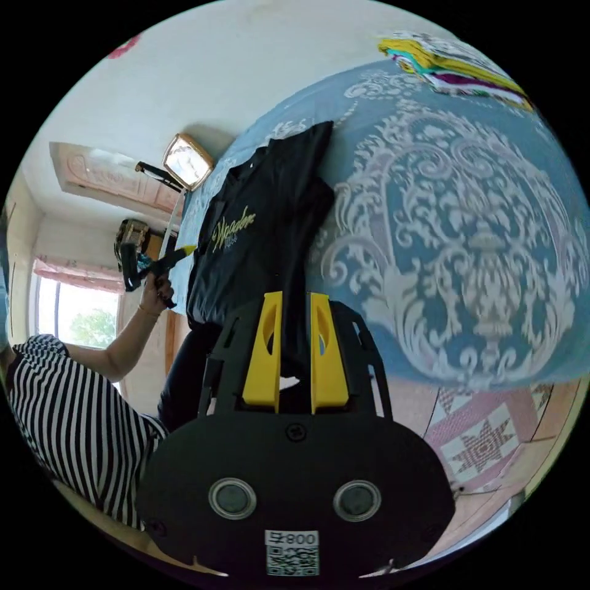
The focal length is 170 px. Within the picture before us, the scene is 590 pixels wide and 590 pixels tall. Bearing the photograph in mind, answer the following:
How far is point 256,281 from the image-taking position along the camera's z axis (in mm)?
366

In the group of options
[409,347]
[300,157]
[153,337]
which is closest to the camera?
[409,347]

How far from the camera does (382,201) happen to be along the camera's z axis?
0.717ft

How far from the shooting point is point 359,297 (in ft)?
0.721

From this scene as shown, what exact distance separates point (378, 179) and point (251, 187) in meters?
0.402

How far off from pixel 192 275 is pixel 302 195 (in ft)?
1.993

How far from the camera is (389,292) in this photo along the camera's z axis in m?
0.195

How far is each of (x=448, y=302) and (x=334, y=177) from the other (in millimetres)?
297

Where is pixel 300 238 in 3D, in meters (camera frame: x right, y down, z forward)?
(0.006, -0.103, 0.281)

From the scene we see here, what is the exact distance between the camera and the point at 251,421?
0.153ft

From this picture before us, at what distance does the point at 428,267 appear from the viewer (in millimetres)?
169

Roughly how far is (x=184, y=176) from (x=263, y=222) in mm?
1349

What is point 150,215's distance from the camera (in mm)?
1792

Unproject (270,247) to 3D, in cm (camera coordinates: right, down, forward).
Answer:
(-5.7, -10.9, 35.6)

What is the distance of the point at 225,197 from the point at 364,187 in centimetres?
60.9

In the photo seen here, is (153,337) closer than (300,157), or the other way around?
(300,157)

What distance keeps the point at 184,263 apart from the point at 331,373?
1.088 m

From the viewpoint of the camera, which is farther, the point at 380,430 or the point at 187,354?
the point at 187,354

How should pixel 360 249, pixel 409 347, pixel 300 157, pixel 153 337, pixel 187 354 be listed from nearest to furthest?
pixel 409 347
pixel 360 249
pixel 300 157
pixel 187 354
pixel 153 337

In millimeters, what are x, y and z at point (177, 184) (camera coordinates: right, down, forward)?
(-1143, -1102, 1196)

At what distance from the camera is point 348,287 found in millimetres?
233

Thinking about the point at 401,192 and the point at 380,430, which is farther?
the point at 401,192

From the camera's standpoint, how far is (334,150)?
29.7cm
